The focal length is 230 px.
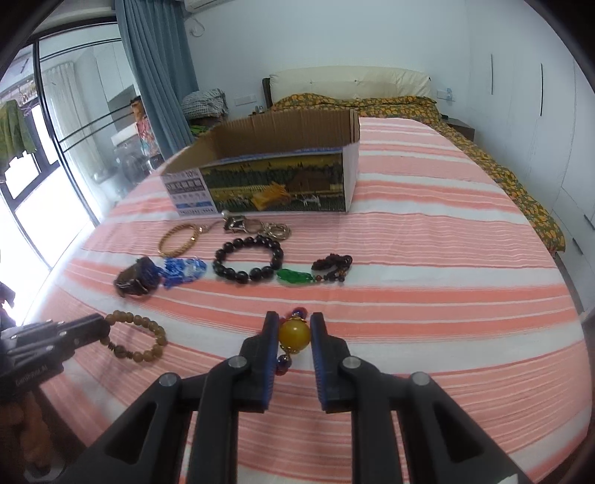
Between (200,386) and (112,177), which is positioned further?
(112,177)

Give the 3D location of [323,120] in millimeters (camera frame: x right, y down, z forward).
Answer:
(54, -248, 358)

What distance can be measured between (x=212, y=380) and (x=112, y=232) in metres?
0.48

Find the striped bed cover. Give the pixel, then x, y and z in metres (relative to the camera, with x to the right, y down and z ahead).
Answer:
[427, 298], at (0.118, 0.036, 0.174)

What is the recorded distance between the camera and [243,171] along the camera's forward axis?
260 millimetres

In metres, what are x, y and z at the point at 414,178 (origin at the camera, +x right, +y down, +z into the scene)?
(0.193, -0.126, 0.312)

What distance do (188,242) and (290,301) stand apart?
0.17 meters

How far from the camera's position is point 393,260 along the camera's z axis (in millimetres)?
211

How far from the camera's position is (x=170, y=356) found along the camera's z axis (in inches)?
6.77

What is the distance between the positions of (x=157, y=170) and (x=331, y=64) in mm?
2127

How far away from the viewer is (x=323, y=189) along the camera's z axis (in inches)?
10.14

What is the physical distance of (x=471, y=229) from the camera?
0.716 ft

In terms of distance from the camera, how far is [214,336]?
18.3 cm

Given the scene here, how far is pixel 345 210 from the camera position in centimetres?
27.2

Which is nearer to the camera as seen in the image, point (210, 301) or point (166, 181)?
point (210, 301)

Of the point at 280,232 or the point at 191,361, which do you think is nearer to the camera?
the point at 191,361

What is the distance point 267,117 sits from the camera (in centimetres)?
37.5

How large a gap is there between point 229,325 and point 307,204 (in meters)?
0.17
